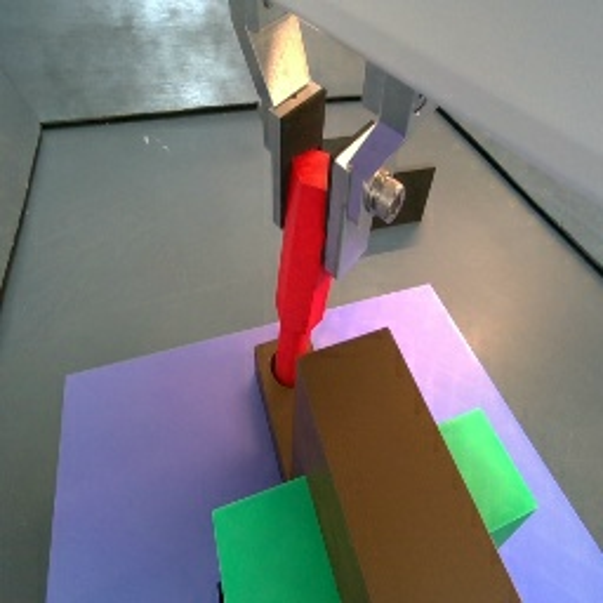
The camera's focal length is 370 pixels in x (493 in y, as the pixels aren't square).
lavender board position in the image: (x=142, y=448)
